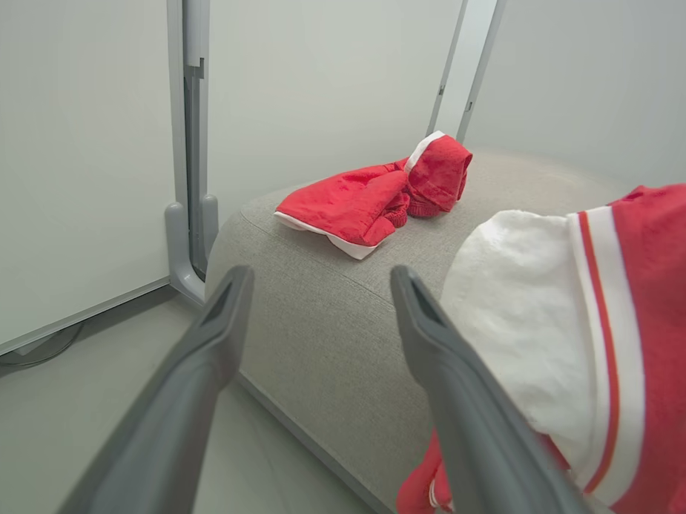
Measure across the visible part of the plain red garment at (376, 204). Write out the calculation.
True size ≈ 19.3 cm
Endpoints: (312, 231), (466, 167)
Apparent size = √((466 - 312)² + (231 - 167)²) = 167 px
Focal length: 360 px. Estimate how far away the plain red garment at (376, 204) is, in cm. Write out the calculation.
Depth = focal length × true size / apparent size = 360 × 19.3 / 167 = 41.6 cm
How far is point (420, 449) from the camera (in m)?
0.332
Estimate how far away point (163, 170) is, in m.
0.650
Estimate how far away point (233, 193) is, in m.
0.804
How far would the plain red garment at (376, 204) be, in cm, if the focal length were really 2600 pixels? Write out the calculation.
Depth = focal length × true size / apparent size = 2600 × 19.3 / 167 = 300.5 cm
